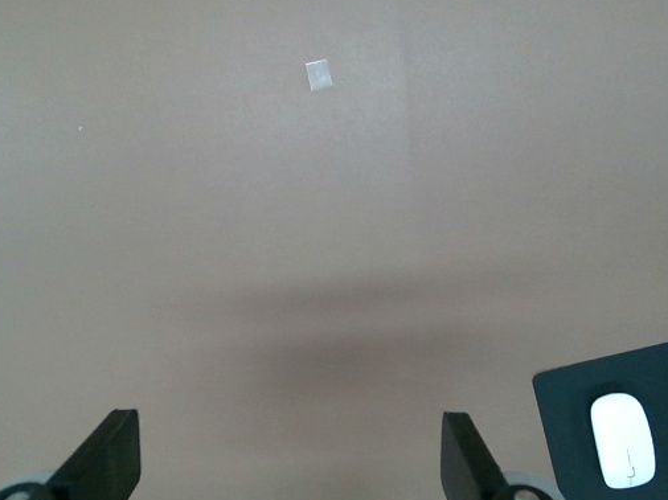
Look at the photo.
Physically, the white mouse is about 11.0 cm in length.
To grasp the white mouse, the gripper must open about 6.0 cm.
